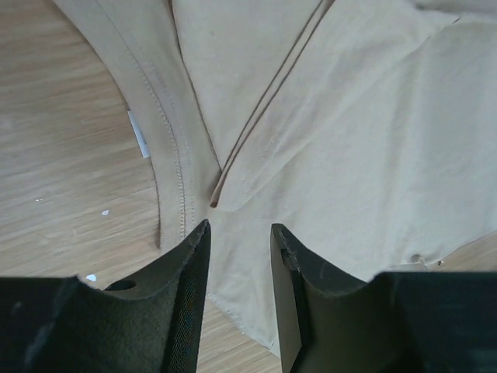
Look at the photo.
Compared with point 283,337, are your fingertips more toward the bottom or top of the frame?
The fingertips are nearer the top of the frame than point 283,337.
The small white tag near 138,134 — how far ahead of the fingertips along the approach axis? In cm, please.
That'd be 6 cm.
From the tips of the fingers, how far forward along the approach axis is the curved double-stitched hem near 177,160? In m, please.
Close to 0.06 m.
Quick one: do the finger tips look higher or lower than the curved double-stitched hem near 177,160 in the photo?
The finger tips are lower in the photo.
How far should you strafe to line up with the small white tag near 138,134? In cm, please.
Best guess: 6 cm to the left.
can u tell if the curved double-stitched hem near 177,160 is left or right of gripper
Left, judging by the image.
